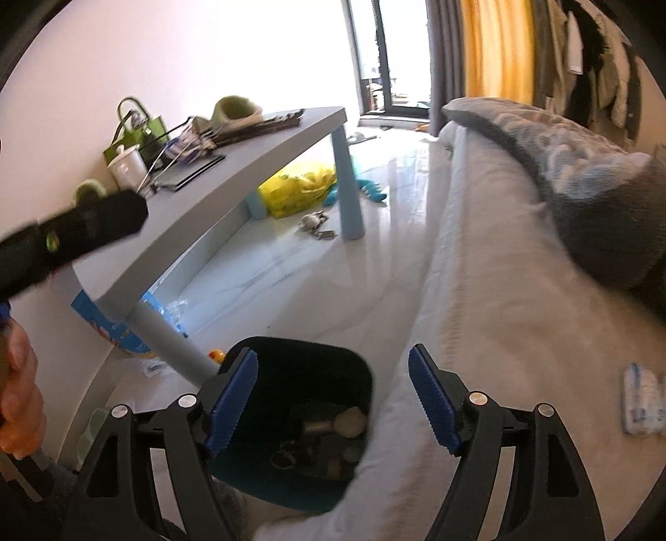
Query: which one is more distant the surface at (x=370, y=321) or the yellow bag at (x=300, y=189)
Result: The yellow bag at (x=300, y=189) is farther.
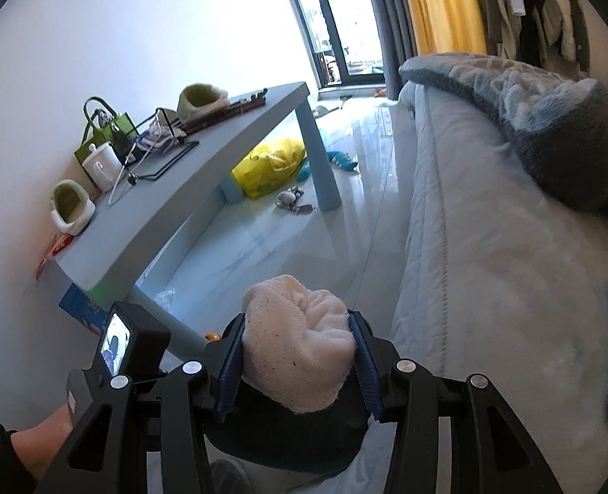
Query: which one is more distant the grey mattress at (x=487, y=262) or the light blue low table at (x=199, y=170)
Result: The light blue low table is farther.
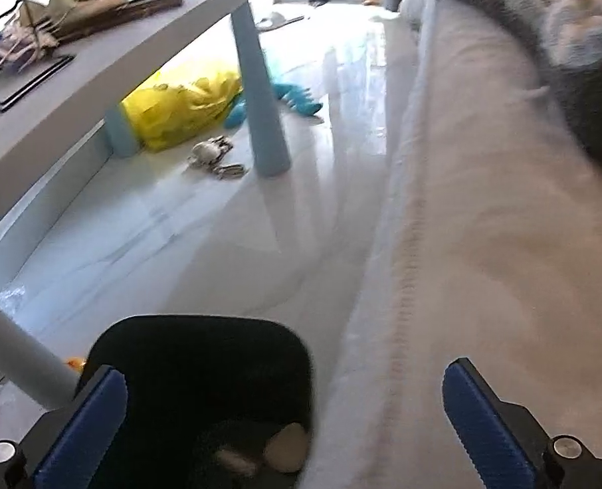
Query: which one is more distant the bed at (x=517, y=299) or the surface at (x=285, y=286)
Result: The surface at (x=285, y=286) is farther.
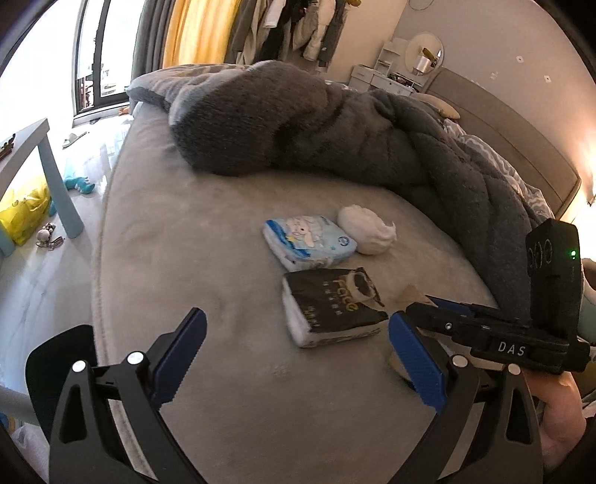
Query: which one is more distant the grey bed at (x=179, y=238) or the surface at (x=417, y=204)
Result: The surface at (x=417, y=204) is farther.
